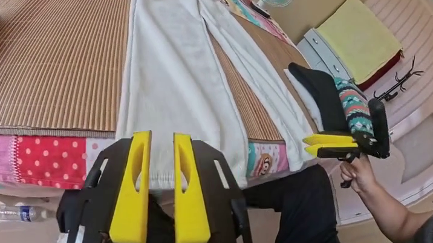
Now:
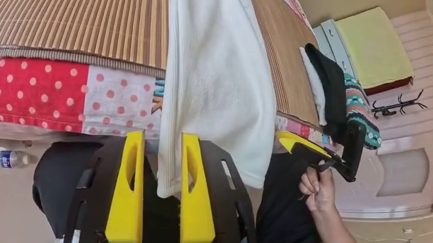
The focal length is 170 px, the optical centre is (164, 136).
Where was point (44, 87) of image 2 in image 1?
[54, 157]
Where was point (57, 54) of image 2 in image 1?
[61, 132]
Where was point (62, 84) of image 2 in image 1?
[67, 154]
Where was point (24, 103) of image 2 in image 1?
[41, 169]
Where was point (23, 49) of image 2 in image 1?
[35, 129]
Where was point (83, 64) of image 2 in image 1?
[81, 138]
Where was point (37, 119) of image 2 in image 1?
[52, 181]
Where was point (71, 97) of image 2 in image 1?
[75, 162]
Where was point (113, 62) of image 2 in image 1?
[103, 133]
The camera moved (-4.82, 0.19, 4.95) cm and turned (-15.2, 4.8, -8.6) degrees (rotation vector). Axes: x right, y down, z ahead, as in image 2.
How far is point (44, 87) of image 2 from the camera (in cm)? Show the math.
In image 1: (54, 157)
Lens distortion: too large to triangulate
Depth ≈ 15.8 cm
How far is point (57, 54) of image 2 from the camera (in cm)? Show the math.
In image 1: (61, 132)
Lens distortion: too large to triangulate
Depth ≈ 15.5 cm
